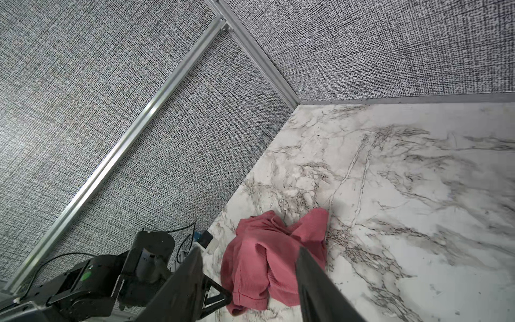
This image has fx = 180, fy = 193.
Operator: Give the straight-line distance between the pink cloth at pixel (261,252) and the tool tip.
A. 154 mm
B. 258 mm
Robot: B
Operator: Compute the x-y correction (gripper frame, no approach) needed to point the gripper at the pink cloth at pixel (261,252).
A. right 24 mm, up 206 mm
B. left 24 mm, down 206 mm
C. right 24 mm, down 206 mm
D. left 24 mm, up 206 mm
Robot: C
